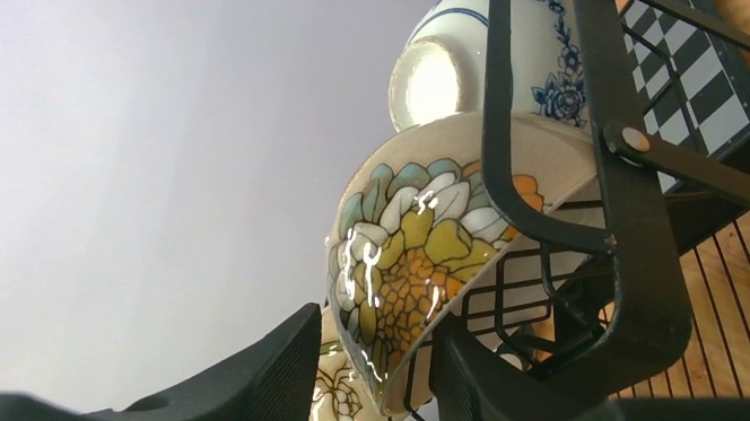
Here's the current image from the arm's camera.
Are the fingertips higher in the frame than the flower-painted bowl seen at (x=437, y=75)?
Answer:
no
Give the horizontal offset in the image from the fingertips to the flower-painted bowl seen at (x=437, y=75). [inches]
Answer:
1.0 inches to the right
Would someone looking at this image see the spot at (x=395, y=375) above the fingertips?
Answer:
no
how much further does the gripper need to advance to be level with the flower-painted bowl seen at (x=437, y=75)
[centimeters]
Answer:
11.5 centimeters
